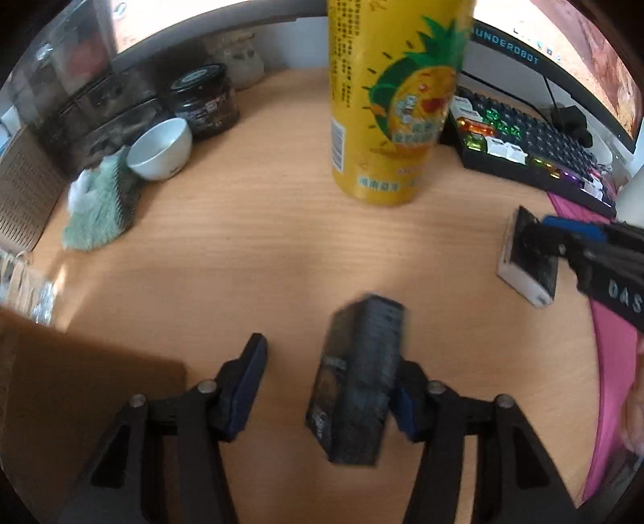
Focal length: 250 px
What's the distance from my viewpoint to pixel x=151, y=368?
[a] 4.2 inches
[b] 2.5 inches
[a] 4.2 inches
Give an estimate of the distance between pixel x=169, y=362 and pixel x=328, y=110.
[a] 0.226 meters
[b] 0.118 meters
[a] 0.226 meters
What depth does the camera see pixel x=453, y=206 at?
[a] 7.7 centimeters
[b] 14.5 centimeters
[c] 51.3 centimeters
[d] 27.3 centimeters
[b] 14.5 centimeters
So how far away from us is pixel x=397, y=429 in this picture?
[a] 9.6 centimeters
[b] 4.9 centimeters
[a] 9.6 centimeters
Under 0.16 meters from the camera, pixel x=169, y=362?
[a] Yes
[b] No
[a] Yes
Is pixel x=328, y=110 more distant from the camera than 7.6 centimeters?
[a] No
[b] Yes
[b] Yes
